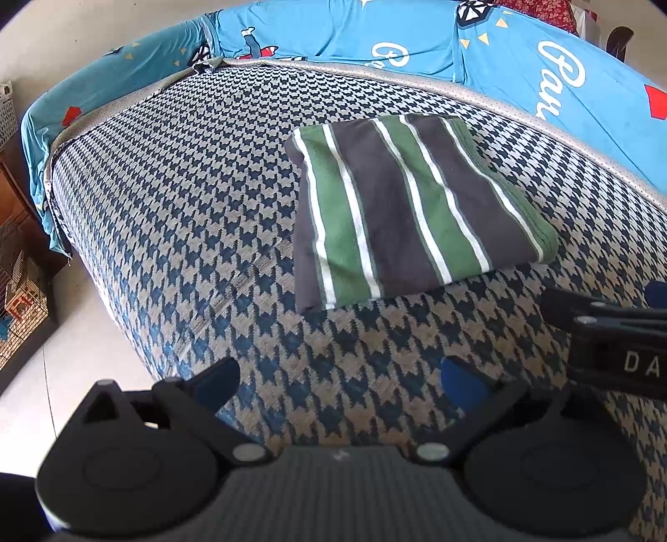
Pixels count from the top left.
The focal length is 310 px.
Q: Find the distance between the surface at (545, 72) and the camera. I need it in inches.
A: 12.2 inches
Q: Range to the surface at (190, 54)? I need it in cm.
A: 61.1 centimeters
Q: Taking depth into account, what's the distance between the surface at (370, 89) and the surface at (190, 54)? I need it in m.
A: 0.605 meters
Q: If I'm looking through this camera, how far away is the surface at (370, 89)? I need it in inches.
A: 16.8 inches
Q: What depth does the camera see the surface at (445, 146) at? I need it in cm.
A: 26.2 centimeters
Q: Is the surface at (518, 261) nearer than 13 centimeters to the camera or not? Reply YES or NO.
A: NO
